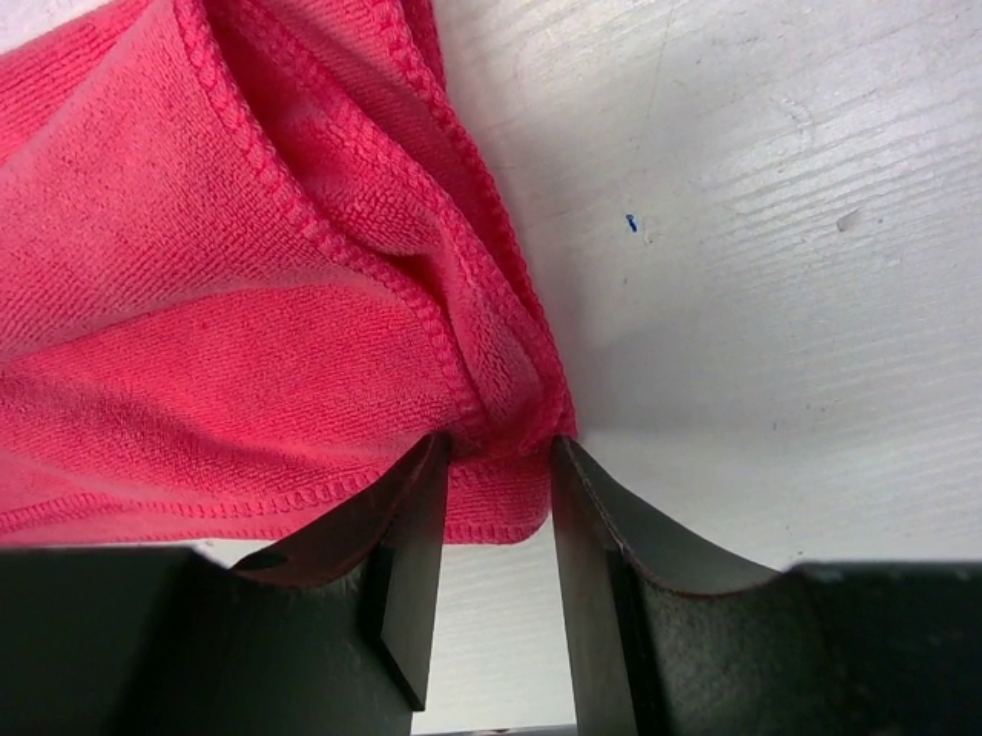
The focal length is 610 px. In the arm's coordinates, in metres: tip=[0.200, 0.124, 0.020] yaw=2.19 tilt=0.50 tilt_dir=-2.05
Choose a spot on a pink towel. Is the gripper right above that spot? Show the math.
Pink towel: pixel (232, 307)
Where the gripper would land: (499, 447)
Offset right in the image ≈ -0.066 m
Offset up in the image ≈ 0.033 m
Image right, in the arm's axes = (cos(yaw), sin(yaw)) = (cos(2.19), sin(2.19)) = (-0.580, 0.814)
Image up, in the arm's axes = (-sin(yaw), cos(yaw)) = (-0.814, -0.580)
Move = offset right × image right + offset up × image up = -0.066 × (-0.580, 0.814) + 0.033 × (-0.814, -0.580) = (0.011, -0.073) m
New position = tip + move = (0.200, 0.124) + (0.011, -0.073) = (0.211, 0.051) m
Length of the move = √(0.011² + (-0.073)²) = 0.074 m
Lined up (within 0.02 m)? 0.074 ≥ 0.02, so no
